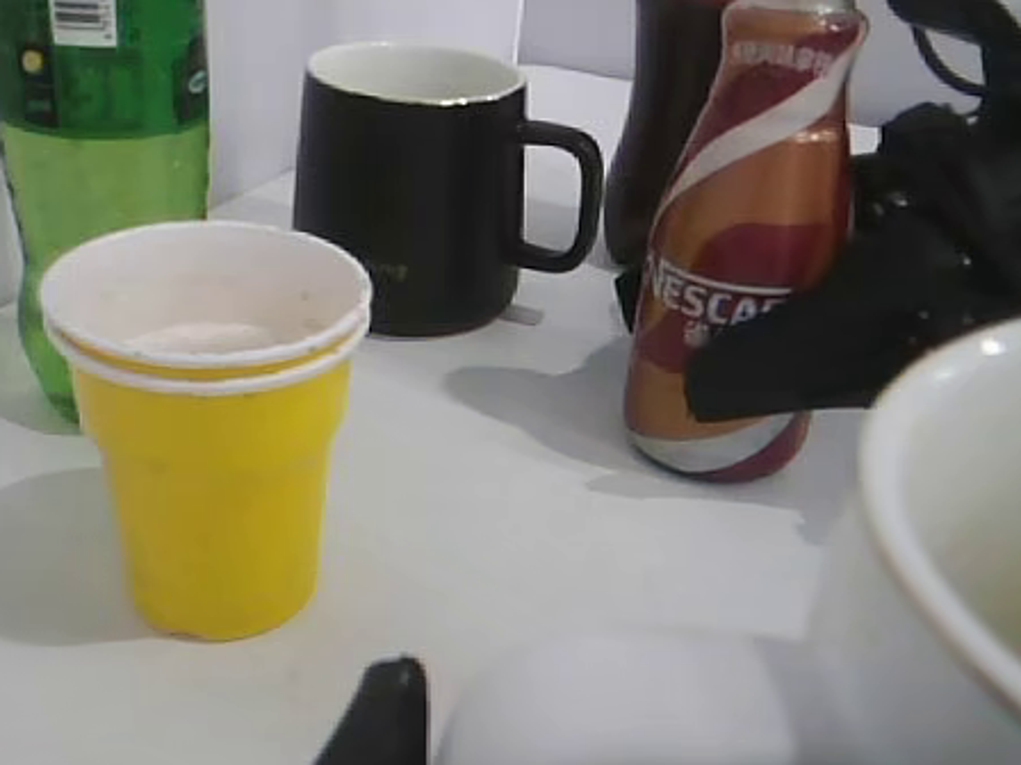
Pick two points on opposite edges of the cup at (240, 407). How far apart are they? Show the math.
Actual span ≈ 9.9 cm
Edges: (181, 223), (304, 605)
Span in the image = √((304 - 181)² + (605 - 223)²) = 401 px
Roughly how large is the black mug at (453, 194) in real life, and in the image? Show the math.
Actual span ≈ 10.8 cm
Edges: (298, 180), (599, 208)
Span in the image = √((599 - 298)² + (208 - 180)²) = 302 px
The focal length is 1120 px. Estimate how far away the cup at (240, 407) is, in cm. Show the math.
Depth = focal length · actual span / span in the image = 1120 · 9.9 / 401 = 27.7 cm
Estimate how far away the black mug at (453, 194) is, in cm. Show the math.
Depth = focal length · actual span / span in the image = 1120 · 10.8 / 302 = 40.1 cm
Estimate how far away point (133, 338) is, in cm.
27.3
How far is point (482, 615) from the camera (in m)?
0.286
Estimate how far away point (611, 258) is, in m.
0.487
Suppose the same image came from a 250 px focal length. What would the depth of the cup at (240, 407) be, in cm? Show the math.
Depth = focal length · actual span / span in the image = 250 · 9.9 / 401 = 6.2 cm
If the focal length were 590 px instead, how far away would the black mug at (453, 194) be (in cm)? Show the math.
Depth = focal length · actual span / span in the image = 590 · 10.8 / 302 = 21.1 cm
